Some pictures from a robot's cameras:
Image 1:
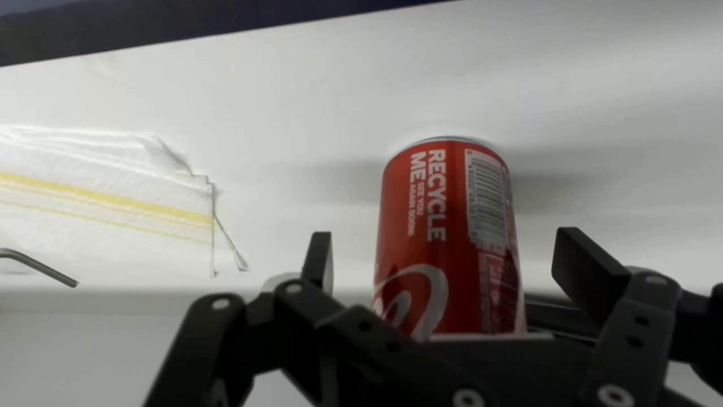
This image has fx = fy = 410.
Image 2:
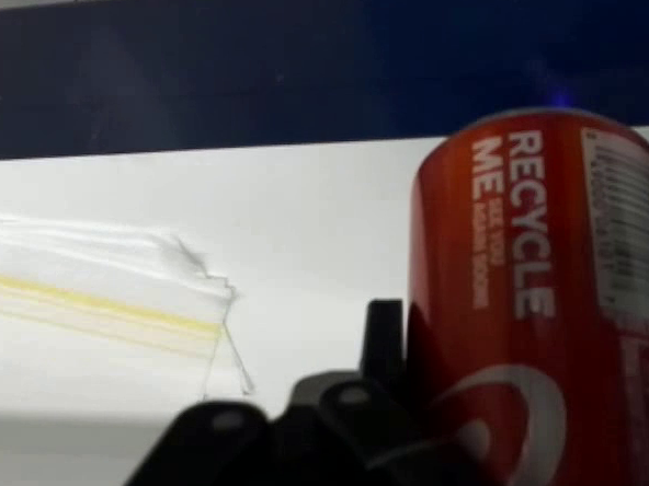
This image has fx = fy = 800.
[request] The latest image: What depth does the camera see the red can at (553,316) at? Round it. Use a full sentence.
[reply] The z-distance from the camera to the red can at (553,316) is 13 cm.
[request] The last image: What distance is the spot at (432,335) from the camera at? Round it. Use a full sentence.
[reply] Seen from the camera, the spot at (432,335) lies at a depth of 15 cm.
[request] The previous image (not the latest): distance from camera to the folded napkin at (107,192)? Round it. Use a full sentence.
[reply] The distance from the camera to the folded napkin at (107,192) comes out to 23 cm.
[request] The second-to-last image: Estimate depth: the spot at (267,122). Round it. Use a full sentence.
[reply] In camera coordinates, the spot at (267,122) has a depth of 17 cm.
